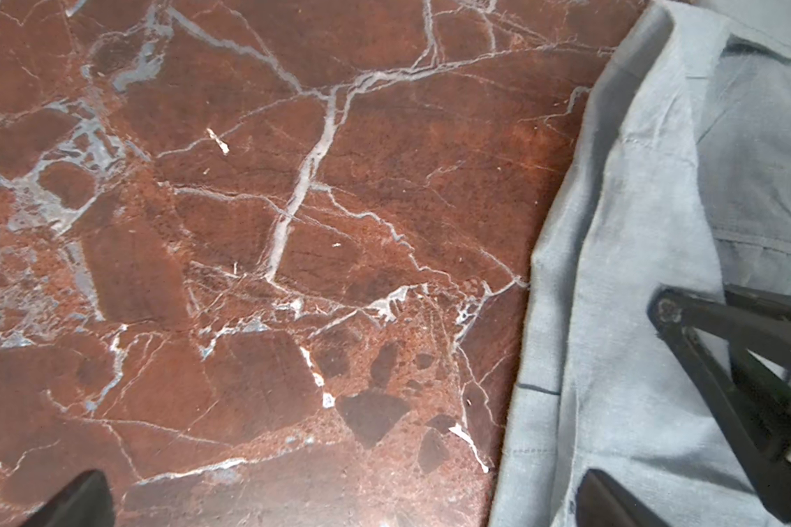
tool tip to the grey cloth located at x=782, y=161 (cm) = 26
